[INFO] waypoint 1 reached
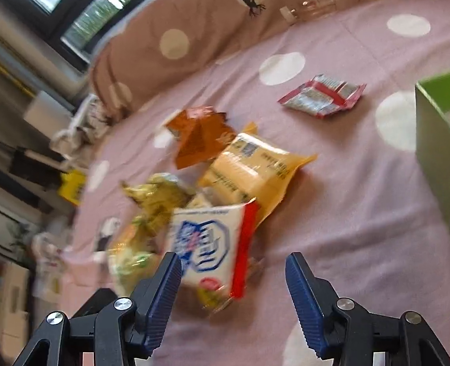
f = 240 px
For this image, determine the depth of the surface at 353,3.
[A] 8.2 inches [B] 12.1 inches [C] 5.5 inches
[B] 12.1 inches
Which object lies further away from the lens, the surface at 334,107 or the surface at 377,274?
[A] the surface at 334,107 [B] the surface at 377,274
[A] the surface at 334,107
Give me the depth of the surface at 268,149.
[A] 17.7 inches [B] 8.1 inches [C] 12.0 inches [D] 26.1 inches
[B] 8.1 inches
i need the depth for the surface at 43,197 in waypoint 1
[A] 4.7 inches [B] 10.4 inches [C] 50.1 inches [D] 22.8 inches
[C] 50.1 inches
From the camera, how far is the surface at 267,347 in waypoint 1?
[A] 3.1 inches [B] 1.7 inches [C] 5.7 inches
[C] 5.7 inches
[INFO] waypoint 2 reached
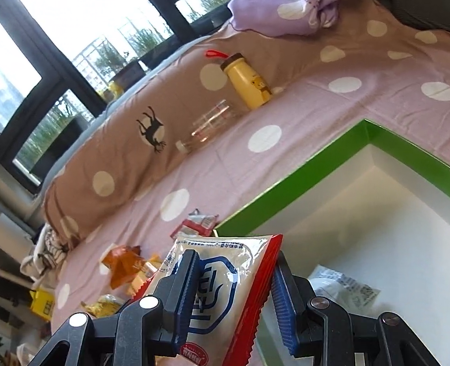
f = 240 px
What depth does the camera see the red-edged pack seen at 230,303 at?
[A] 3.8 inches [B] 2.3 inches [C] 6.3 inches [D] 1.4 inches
[A] 3.8 inches
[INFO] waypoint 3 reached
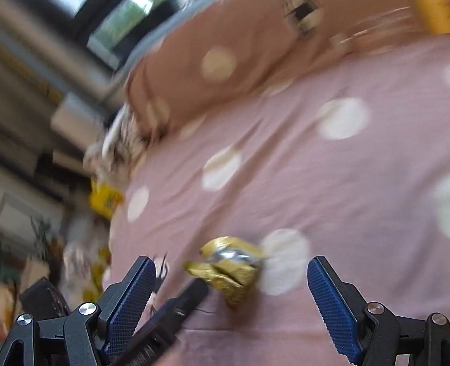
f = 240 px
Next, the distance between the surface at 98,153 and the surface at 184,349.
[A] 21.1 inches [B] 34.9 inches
[A] 21.1 inches
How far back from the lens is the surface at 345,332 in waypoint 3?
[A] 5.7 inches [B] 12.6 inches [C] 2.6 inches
[C] 2.6 inches
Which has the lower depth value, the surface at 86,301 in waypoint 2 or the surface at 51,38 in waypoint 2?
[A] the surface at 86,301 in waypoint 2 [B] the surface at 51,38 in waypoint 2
[A] the surface at 86,301 in waypoint 2
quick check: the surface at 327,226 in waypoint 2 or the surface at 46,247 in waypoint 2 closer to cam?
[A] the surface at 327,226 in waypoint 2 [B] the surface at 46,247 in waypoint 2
[A] the surface at 327,226 in waypoint 2
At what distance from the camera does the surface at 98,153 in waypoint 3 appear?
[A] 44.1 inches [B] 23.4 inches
[B] 23.4 inches
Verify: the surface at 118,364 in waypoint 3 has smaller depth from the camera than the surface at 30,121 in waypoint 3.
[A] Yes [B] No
[A] Yes
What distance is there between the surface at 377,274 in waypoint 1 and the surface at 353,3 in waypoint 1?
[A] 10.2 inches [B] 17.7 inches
[B] 17.7 inches
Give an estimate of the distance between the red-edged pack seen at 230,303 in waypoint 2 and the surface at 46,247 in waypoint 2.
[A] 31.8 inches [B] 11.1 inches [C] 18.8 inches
[A] 31.8 inches
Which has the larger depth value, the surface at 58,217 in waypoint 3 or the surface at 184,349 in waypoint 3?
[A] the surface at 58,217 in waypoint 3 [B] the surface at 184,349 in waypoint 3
[A] the surface at 58,217 in waypoint 3
